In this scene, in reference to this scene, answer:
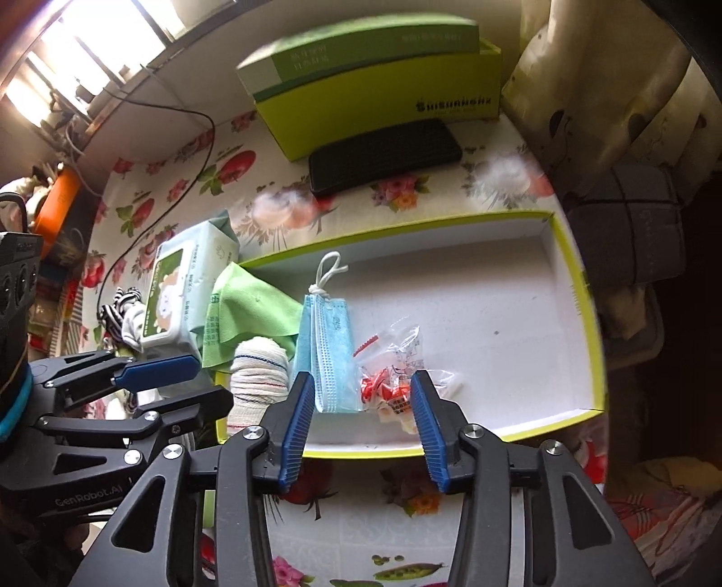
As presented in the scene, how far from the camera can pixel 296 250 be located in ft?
0.713

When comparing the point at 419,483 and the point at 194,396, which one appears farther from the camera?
the point at 419,483

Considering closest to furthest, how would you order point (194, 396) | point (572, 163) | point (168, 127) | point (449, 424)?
point (449, 424) < point (194, 396) < point (572, 163) < point (168, 127)

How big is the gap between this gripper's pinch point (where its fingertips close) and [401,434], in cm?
7.9

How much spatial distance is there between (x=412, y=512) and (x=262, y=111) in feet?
1.299

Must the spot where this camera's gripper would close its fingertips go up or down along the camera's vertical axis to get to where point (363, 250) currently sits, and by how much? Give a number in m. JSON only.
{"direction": "up", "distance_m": 0.081}

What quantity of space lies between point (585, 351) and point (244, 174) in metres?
0.424

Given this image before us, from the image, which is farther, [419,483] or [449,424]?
[419,483]

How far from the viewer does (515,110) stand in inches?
9.66

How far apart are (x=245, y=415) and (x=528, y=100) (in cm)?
42.9

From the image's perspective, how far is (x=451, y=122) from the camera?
0.881 feet

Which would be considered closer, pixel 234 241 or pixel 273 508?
pixel 273 508

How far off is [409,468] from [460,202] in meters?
0.227

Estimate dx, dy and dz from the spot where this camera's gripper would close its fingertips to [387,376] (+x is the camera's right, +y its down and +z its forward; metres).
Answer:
(0.016, 0.008, 0.045)

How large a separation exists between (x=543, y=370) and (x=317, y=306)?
17.2cm

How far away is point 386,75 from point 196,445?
38.5cm

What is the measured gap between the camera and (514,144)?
0.779ft

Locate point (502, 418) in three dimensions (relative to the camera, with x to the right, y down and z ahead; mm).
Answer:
(99, 79, 166)

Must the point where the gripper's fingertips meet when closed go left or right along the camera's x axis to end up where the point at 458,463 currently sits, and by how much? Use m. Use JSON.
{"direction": "right", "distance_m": 0.027}

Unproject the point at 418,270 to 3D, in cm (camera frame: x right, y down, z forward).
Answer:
(4.6, -2.9, 21.6)

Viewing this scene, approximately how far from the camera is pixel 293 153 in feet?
0.972

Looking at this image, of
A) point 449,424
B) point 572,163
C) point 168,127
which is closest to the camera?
point 449,424

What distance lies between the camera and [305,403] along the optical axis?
100 millimetres

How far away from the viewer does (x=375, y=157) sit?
10.32 inches

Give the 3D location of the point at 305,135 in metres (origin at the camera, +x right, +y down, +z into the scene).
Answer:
(-0.064, -0.199, 0.274)

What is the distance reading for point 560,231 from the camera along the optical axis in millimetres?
165

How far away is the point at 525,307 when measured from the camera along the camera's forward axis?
0.605ft
